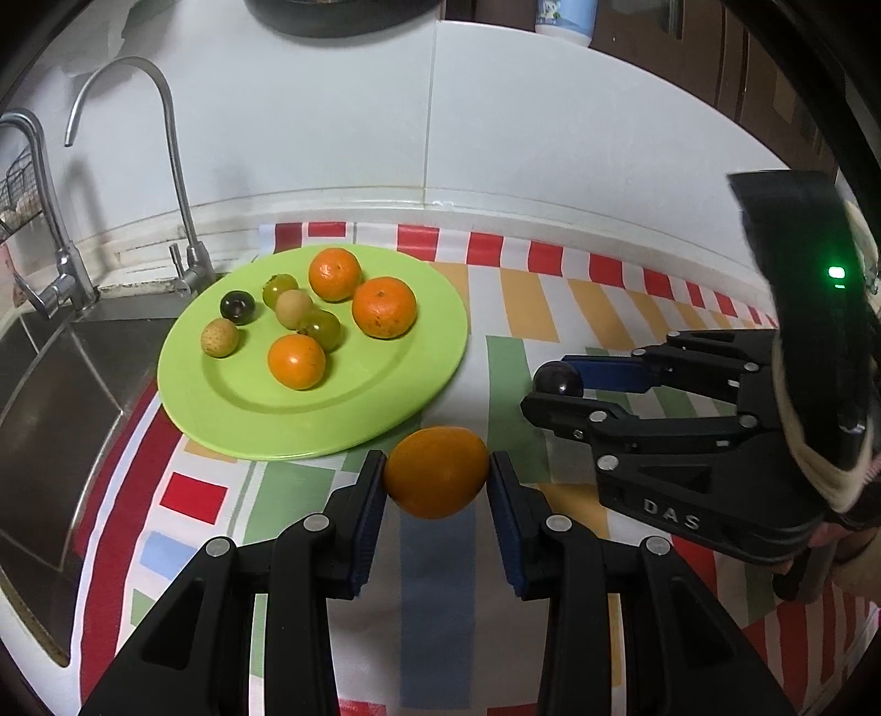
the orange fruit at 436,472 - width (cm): 3.6
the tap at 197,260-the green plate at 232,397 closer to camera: green plate
